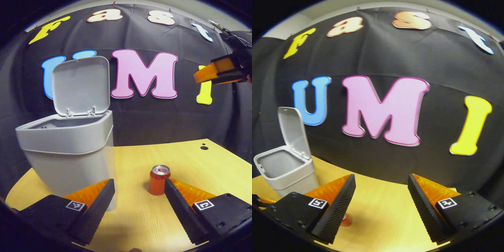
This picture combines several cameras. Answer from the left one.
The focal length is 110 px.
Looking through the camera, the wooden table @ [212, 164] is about 0.406 m away.
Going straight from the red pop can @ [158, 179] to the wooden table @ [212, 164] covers 0.361 m.
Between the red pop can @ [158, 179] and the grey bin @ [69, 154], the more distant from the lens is the red pop can.
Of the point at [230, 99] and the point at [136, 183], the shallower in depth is the point at [136, 183].
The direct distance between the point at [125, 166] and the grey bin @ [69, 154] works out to 0.383 m.
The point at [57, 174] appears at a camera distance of 0.181 m.
